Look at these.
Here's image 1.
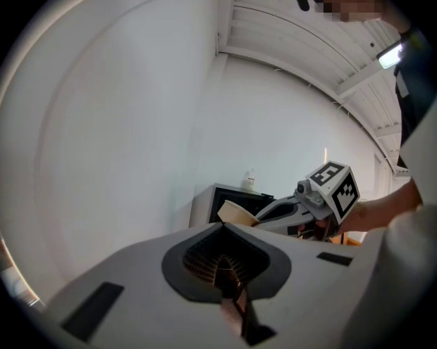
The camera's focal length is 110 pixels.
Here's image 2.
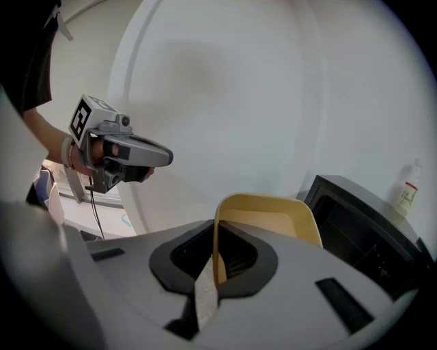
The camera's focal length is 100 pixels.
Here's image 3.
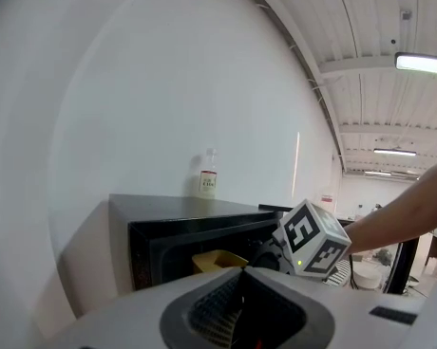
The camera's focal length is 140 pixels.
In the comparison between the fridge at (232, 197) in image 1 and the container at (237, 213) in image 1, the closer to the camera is the container.
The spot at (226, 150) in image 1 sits one hundred centimetres from the camera.
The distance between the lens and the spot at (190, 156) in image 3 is fifty-eight centimetres.
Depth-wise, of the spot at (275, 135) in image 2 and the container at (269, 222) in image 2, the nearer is the container at (269, 222) in image 2.
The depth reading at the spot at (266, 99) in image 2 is forty-two centimetres.
